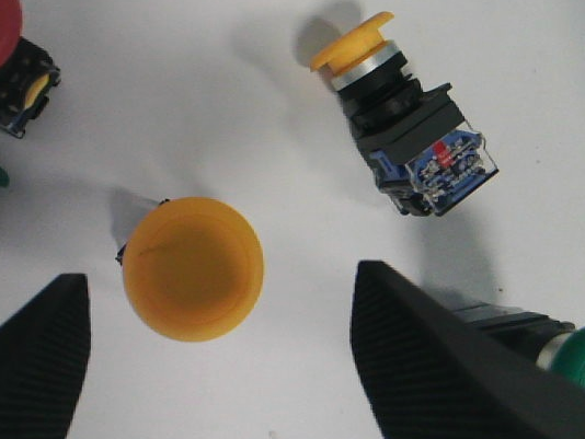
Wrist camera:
How wide do my fingers need to spread to hold the yellow button near (194, 256) in millimetres? 38 mm.
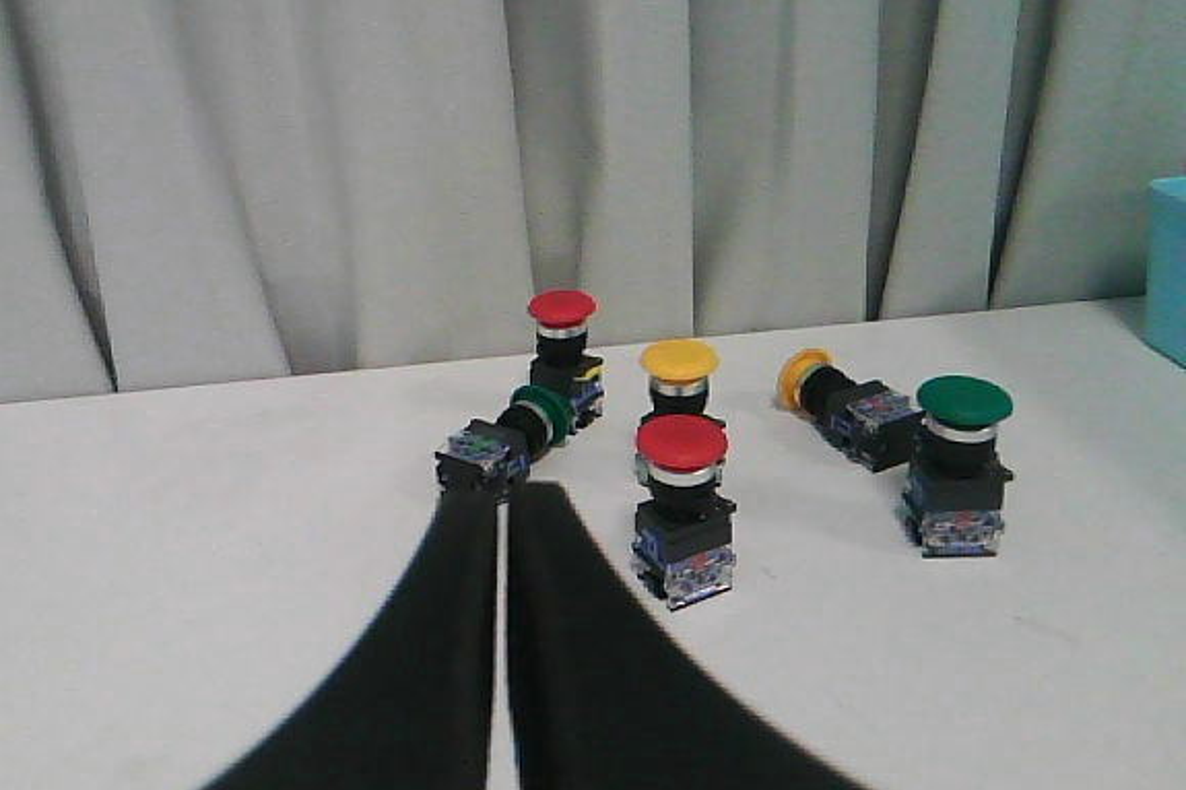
How wide do my fingers need to spread to hold the green-capped button near (960, 401) in millimetres? 37 mm.
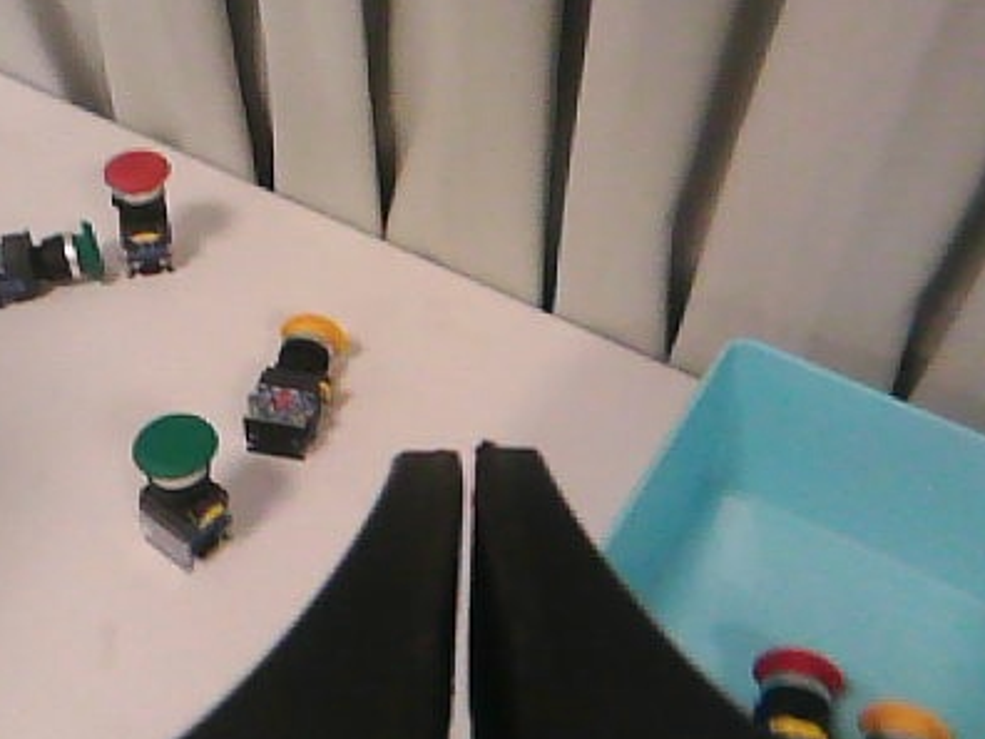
How wide do my fingers need to spread to hold the green button near (175, 446) in millimetres? 38 mm.
